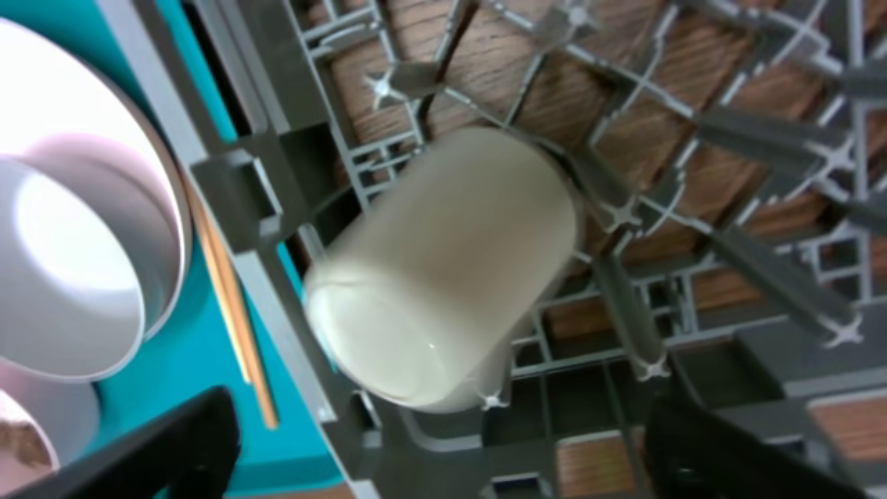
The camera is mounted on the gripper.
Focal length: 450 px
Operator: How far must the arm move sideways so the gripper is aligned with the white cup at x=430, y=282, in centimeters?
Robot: Should be 0.2 centimetres left.
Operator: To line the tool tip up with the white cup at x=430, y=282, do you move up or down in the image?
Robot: Looks like up.
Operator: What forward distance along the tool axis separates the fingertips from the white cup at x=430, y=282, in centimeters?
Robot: 3.0 centimetres.
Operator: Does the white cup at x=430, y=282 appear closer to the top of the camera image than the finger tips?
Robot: Yes.
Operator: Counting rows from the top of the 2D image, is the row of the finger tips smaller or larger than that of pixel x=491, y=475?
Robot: The row number is smaller for the finger tips.
